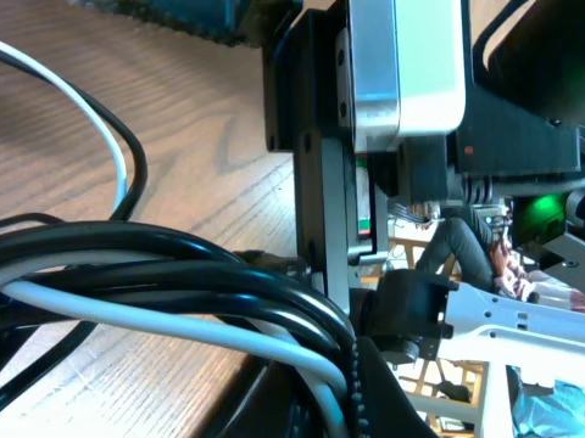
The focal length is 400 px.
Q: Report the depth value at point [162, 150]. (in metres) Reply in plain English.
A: Looking through the camera, point [162, 150] is about 0.322m away.
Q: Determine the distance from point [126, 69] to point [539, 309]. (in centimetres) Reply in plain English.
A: The distance separating point [126, 69] and point [539, 309] is roughly 38.7cm.
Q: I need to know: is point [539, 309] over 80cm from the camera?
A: No
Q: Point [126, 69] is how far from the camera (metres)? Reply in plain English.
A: The range from the camera to point [126, 69] is 0.299m.
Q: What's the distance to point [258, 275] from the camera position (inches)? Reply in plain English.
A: Point [258, 275] appears at a camera distance of 3.1in.
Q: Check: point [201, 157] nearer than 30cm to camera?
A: No
